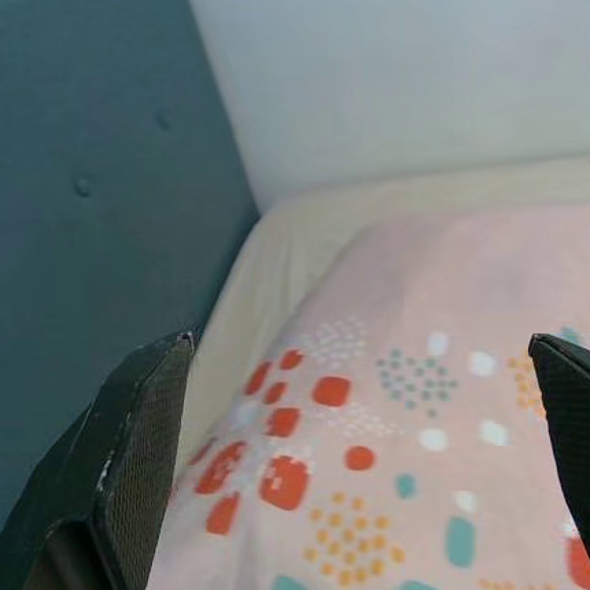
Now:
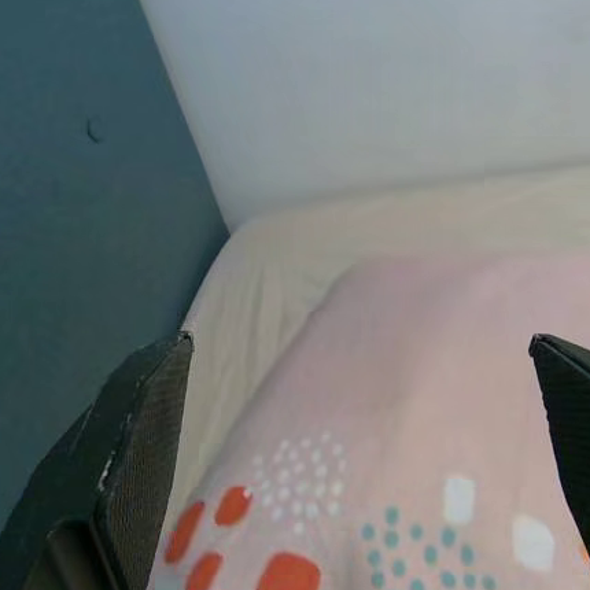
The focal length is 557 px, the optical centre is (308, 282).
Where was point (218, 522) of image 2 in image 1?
[282, 367]
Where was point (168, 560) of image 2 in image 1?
[248, 393]
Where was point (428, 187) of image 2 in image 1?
[428, 172]
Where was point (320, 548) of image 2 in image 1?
[350, 372]
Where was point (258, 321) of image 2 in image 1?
[288, 276]
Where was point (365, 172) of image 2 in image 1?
[375, 159]
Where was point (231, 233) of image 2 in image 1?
[262, 214]
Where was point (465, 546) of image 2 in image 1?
[440, 367]
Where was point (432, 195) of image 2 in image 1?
[431, 179]
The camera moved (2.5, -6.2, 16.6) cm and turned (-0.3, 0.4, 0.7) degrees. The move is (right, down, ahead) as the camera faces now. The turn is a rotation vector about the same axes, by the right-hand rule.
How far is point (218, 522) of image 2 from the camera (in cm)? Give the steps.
In image 1: (282, 367)
Lens distortion: small
Corrected for the turn = (282, 367) rotated by (0.3, -0.4, -0.7) degrees = (279, 364)
Parallax in y = 364 − 522 = -158 px
Pixels from centre = 364 − 282 = 82 px
Depth = (focal length × move down − pixels from centre × move ahead) ÷ parallax = (557 × (-6.2) − 82 × 16.6) ÷ (-158) = (-3453.4 − 1361.2) ÷ (-158) = -4814.6 ÷ (-158) = 30.5 cm
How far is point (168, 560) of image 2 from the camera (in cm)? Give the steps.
In image 1: (248, 393)
Lens distortion: small
Corrected for the turn = (248, 393) rotated by (0.3, -0.4, -0.7) degrees = (245, 391)
Parallax in y = 391 − 560 = -169 px
Pixels from centre = 391 − 282 = 109 px
Depth = (focal length × move down − pixels from centre × move ahead) ÷ parallax = (557 × (-6.2) − 109 × 16.6) ÷ (-169) = (-3453.4 − 1809.4) ÷ (-169) = -5262.8 ÷ (-169) = 31.1 cm
